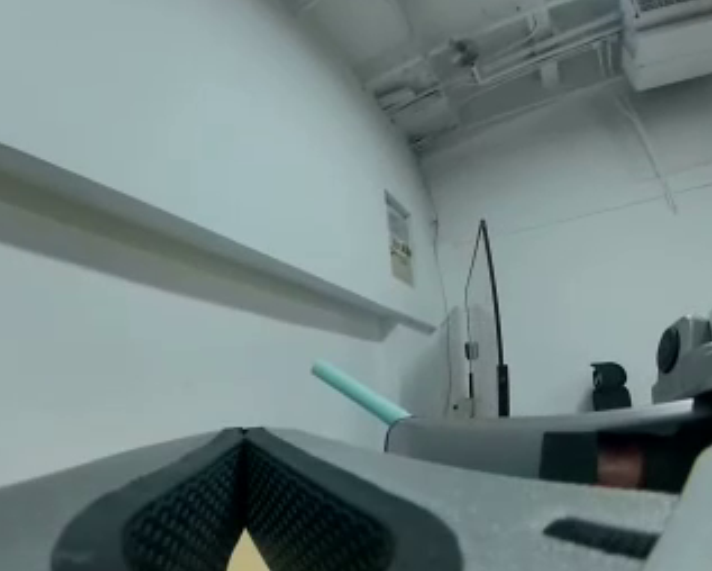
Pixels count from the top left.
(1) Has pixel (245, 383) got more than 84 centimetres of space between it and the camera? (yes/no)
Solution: Yes.
